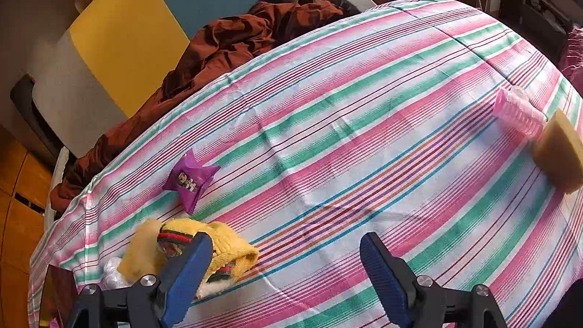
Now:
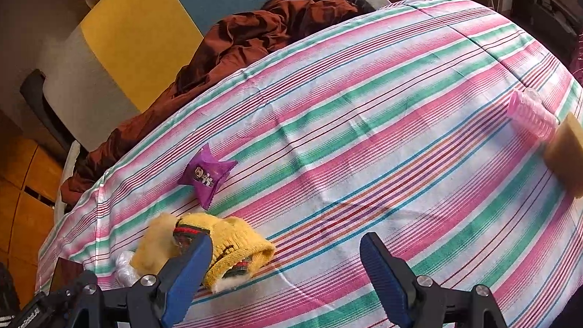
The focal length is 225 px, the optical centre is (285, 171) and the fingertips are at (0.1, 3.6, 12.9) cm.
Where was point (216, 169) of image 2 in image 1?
[200, 174]
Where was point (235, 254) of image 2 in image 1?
[218, 259]
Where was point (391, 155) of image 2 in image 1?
[374, 157]
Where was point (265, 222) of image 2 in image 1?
[248, 226]
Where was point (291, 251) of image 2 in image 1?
[275, 255]
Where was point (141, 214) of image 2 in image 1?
[128, 220]
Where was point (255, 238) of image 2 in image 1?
[239, 243]
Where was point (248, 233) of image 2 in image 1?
[232, 238]
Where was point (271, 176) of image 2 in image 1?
[254, 180]
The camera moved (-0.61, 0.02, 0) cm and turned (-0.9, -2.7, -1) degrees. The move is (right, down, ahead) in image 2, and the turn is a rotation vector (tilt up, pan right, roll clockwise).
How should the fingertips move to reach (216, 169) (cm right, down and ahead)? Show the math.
Match in image 1: (200, 174)
Lens distortion: small
With the camera's turn undone = (200, 174) rotated by (0.9, 2.7, 1) degrees = (212, 169)
Disparity in x = 212 - 216 = -4 px, too small to triangulate
Estimated depth: about 21.0 cm
Right of the camera: about -6.6 cm
Down from the camera: about -0.3 cm
Offset = (right, down, depth) - fingertips = (-6.6, -0.3, 21.0) - (0.1, 3.6, 12.9) = (-6.7, -3.9, 8.1) cm
Would closing now pinch that exact spot? no
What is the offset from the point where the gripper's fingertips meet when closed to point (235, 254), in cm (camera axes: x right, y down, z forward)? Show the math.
Match in image 1: (218, 259)
Lens distortion: small
With the camera's turn undone = (218, 259) rotated by (0.9, 2.7, 1) degrees = (228, 253)
Disparity in x = 228 - 235 = -7 px, too small to triangulate
Estimated depth: about 14.7 cm
Right of the camera: about -3.5 cm
Down from the camera: about 5.8 cm
Offset = (right, down, depth) - fingertips = (-3.5, 5.8, 14.7) - (0.1, 3.6, 12.9) = (-3.6, 2.2, 1.8) cm
Would closing now pinch that exact spot? no
